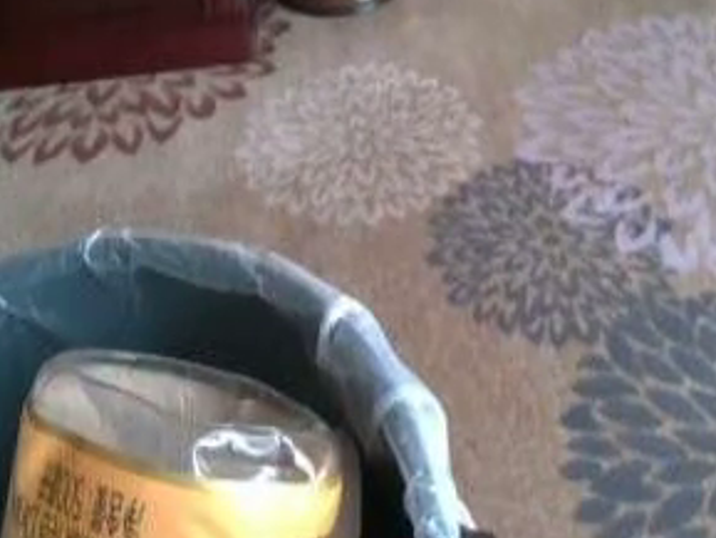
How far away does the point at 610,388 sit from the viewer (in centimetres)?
76.5

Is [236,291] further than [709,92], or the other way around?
[709,92]

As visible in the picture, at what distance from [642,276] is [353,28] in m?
0.633

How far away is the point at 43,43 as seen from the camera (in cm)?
124.8

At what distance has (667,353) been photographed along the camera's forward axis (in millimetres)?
789

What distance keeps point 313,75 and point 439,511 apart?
1082 mm

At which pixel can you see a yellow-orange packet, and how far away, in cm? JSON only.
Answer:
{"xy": [164, 524], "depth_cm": 14.5}

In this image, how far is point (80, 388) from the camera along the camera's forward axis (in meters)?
0.168

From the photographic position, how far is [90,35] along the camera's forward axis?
1246 millimetres

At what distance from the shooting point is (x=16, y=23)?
124.6cm

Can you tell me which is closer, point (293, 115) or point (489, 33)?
point (293, 115)

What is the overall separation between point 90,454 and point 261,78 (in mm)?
1113

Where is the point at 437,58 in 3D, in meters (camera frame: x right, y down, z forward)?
(0.122, -0.241, 1.236)

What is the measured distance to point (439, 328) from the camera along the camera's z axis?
0.837 meters

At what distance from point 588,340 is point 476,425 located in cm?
14.8

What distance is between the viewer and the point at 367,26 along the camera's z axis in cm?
132.1

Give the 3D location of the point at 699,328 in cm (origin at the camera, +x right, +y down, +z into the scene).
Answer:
(34.8, 4.5, 80.7)

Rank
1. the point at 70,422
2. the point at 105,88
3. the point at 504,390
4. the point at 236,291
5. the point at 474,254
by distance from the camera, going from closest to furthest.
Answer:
the point at 70,422
the point at 236,291
the point at 504,390
the point at 474,254
the point at 105,88
